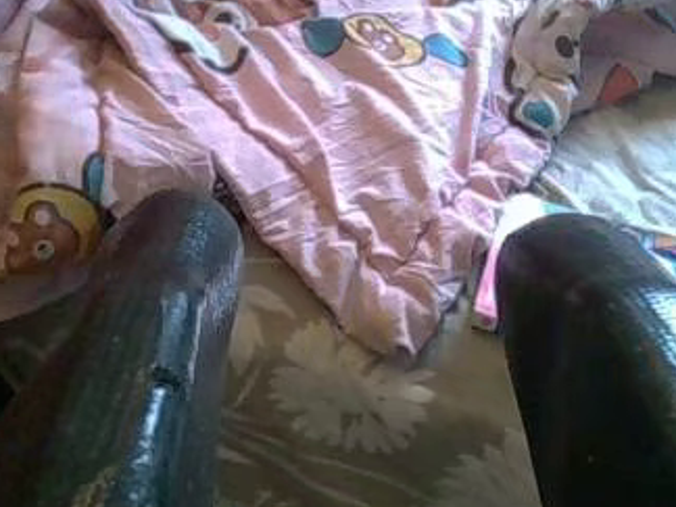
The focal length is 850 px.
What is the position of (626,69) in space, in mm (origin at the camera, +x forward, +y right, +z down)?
(775, 263, -168)

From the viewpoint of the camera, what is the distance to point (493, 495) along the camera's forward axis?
0.553 meters

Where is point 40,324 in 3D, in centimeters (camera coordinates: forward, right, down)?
(58.4, -20.6, 4.9)

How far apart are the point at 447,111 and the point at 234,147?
0.184 meters

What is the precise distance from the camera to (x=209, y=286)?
83 millimetres

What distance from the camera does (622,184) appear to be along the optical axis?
0.691 meters

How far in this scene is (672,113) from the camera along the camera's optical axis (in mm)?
784

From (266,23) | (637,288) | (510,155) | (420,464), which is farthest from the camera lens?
(266,23)

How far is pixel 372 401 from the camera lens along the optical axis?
0.540 meters

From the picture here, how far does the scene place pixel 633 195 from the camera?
0.683m

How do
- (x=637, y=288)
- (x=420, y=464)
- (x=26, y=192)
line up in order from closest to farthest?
(x=637, y=288) → (x=26, y=192) → (x=420, y=464)

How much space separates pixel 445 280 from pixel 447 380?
0.205ft

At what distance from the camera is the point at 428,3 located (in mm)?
829

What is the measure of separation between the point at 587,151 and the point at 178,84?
0.349 meters

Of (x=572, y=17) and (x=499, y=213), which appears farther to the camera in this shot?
(x=572, y=17)

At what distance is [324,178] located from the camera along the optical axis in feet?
1.888

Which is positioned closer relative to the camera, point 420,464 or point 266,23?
point 420,464

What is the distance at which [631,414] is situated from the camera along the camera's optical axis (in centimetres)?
6.9

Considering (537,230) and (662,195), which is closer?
(537,230)

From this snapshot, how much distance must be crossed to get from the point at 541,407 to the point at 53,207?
17.45 inches

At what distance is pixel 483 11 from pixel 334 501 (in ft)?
1.501

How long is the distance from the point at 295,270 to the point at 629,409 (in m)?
0.482

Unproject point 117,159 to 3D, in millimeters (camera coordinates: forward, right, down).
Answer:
(512, -135, -57)
